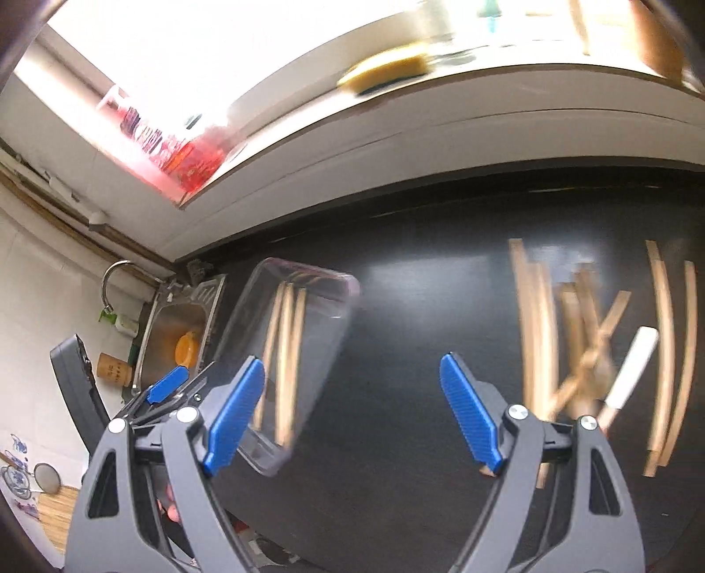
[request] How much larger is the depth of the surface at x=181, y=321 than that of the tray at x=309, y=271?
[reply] roughly 43.6 cm
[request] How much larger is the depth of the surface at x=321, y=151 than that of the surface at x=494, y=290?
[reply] roughly 5.5 cm
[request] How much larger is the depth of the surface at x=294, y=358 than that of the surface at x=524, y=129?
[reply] roughly 13.7 cm
